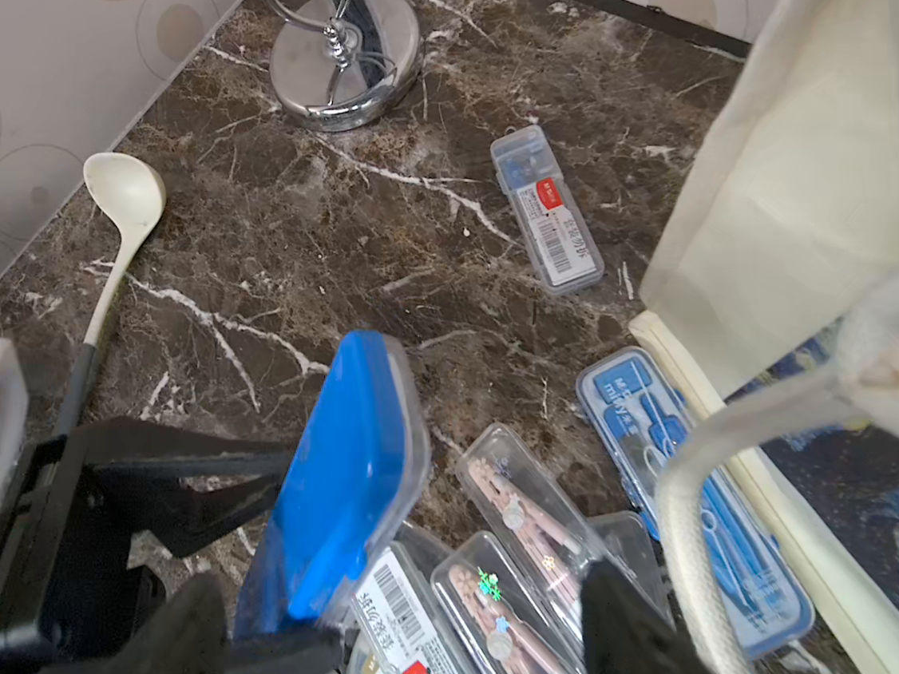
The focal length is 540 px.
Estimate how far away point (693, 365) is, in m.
0.324
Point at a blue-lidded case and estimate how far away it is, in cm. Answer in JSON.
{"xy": [357, 477], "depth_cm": 13.0}
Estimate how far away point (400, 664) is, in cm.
28.7
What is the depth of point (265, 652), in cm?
14.7
